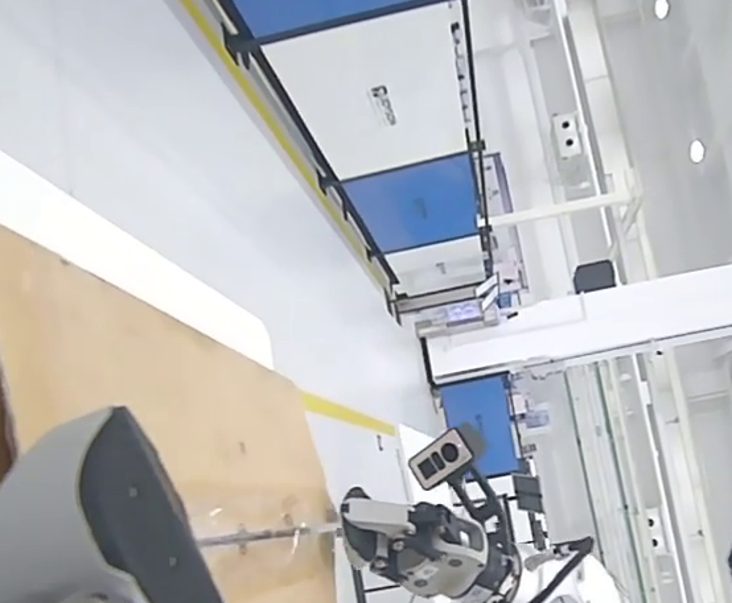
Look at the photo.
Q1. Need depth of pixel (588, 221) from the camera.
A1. 648.0cm.

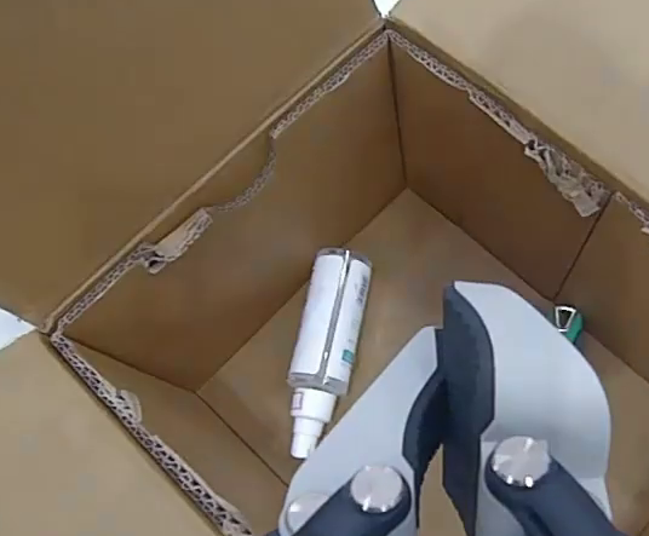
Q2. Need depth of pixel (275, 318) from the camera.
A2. 44.0cm.

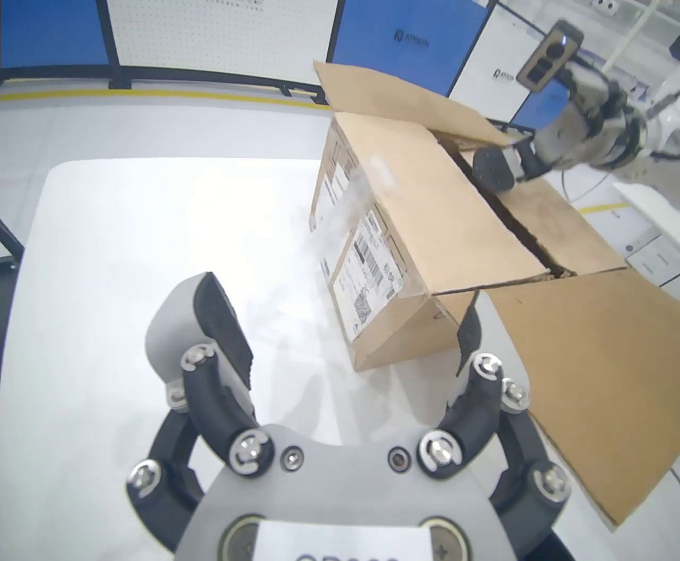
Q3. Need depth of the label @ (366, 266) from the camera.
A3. 23.6cm.

